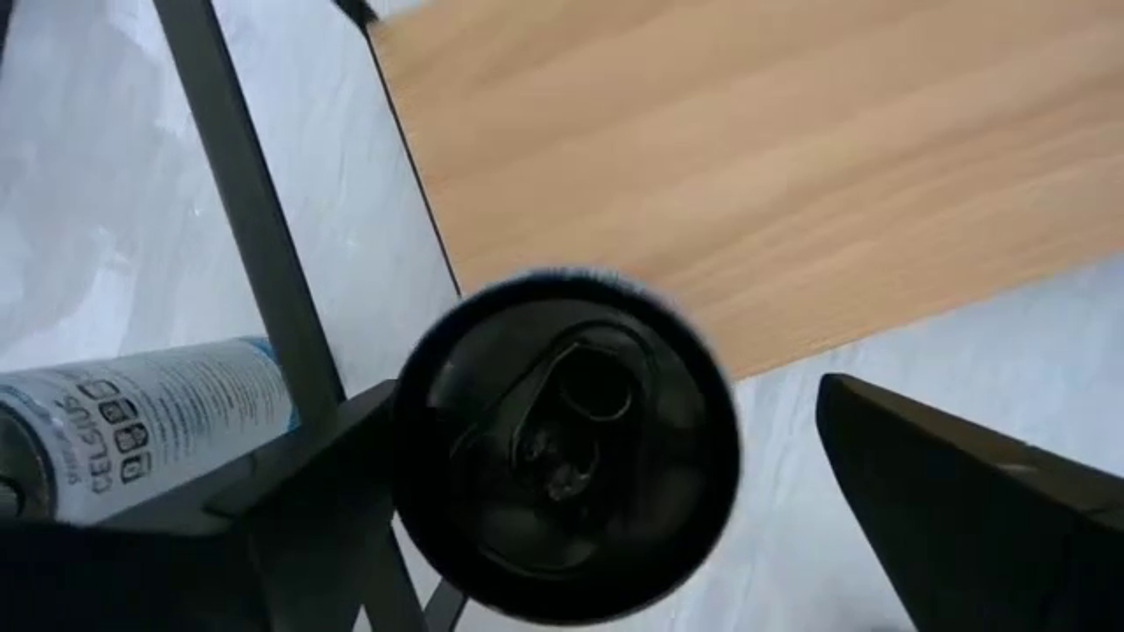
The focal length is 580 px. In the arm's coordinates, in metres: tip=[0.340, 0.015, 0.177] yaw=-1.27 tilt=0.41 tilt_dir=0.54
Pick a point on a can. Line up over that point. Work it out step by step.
Can: at (562, 446)
Going straight down, the gripper lands at: (615, 416)
Error right in the image ~ -0.007 m
Error up in the image ~ -0.001 m
Image right, in the arm's axes = (cos(yaw), sin(yaw)) = (cos(-1.27), sin(-1.27)) = (0.296, -0.955)
Image up, in the arm's axes = (-sin(yaw), cos(yaw)) = (0.955, 0.296)
Move = error right * image right + error up * image up = -0.007 * (0.296, -0.955) + (-0.001) * (0.955, 0.296) = (-0.003, 0.006) m
Goal = tip + move = (0.340, 0.015) + (-0.003, 0.006) = (0.337, 0.021) m
Distance to move = sqrt((-0.003)**2 + 0.006**2) = 0.007 m
Lined up before the move (within 0.02 m)? 0.007 < 0.02, so yes
